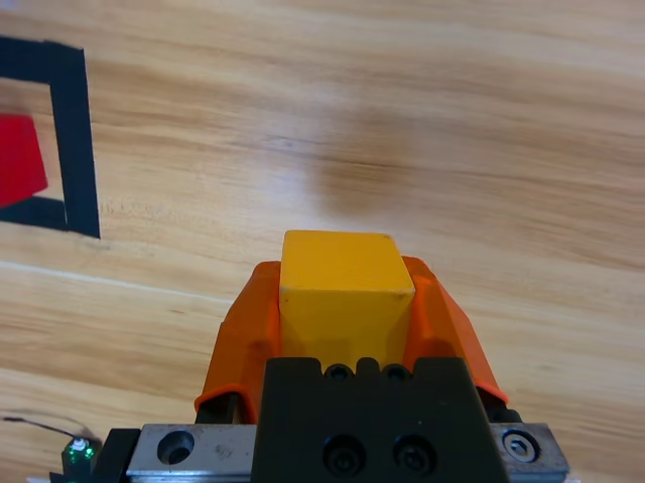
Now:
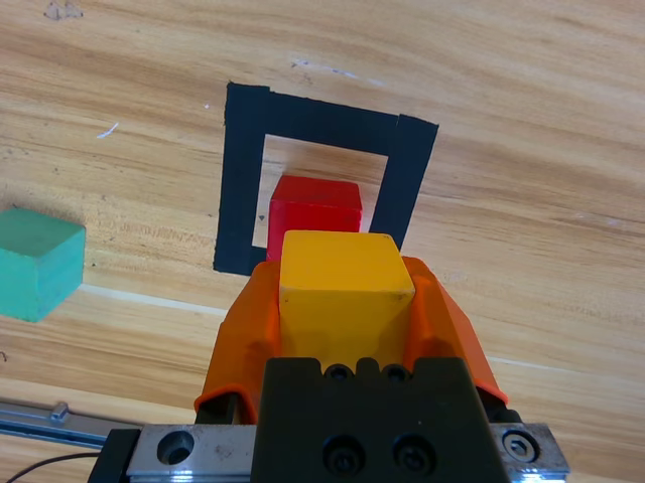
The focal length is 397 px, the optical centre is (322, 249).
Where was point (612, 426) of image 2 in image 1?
hidden
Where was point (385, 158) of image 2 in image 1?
[47, 87]
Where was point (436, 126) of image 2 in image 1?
[82, 50]
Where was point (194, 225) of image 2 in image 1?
out of view
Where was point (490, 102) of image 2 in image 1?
[121, 21]
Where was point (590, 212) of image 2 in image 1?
[261, 134]
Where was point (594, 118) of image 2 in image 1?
[227, 31]
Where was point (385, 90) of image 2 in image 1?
[20, 14]
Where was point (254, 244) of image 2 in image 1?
out of view
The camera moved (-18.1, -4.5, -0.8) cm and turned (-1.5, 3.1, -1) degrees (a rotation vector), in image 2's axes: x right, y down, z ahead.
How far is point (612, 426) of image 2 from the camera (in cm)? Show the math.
In image 1: hidden, so can't triangulate
Estimated depth ≈ 27.2 cm
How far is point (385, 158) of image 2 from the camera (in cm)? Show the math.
In image 1: (47, 87)
Lens distortion: small
With the camera's turn undone = (47, 87) rotated by (1.5, -3.1, 1) degrees = (14, 63)
Parallax in x = 14 − 385 = -371 px
Pixels from centre = 14 − 322 = -308 px
Depth = (focal length × move right − pixels from centre × move ahead) / parallax = (397 × (-18.1) − (-308) × (-0.8)) / (-371) = (-7185.7 − 246.4) / (-371) = -7432.1 / (-371) = 20.0 cm
